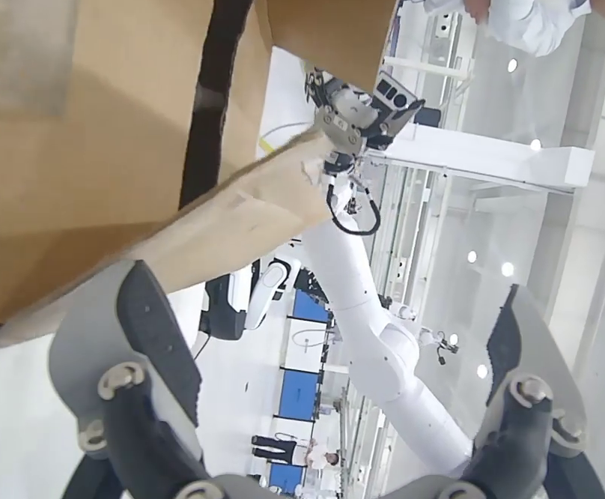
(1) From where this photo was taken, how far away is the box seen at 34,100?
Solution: 113 millimetres
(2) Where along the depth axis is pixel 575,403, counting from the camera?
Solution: 74 millimetres
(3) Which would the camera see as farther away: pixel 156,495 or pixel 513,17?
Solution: Pixel 513,17
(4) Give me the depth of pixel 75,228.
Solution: 138 millimetres
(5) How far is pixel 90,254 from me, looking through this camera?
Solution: 149 millimetres
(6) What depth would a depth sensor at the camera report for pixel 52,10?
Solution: 112 millimetres
